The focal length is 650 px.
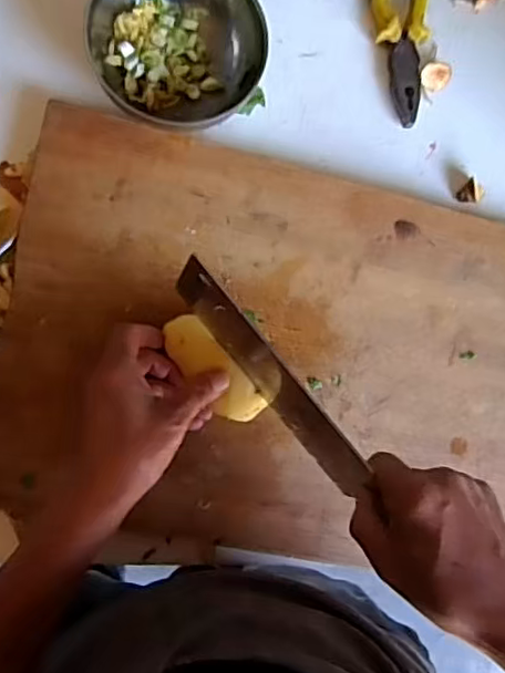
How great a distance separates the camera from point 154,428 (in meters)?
0.442

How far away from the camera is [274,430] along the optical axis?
555mm

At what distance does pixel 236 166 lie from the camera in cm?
56.7

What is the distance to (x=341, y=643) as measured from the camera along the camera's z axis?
43.4cm

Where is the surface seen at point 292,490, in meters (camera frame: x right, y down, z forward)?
(0.035, 0.136, 0.553)

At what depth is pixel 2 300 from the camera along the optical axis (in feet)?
1.753

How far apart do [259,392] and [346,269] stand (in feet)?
0.483

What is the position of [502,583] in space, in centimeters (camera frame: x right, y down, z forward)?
(14.4, 14.4, 36.6)

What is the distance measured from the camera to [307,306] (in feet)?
1.865

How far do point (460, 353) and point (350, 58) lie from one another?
290 millimetres

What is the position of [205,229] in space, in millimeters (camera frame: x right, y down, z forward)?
(-40, -88, 558)

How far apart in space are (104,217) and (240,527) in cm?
28.2

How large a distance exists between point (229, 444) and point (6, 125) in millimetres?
329

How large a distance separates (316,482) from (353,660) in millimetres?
164

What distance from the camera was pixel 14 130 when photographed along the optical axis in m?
0.558

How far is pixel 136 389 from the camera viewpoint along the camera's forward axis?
45.6 cm

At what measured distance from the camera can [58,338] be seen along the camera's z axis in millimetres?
525
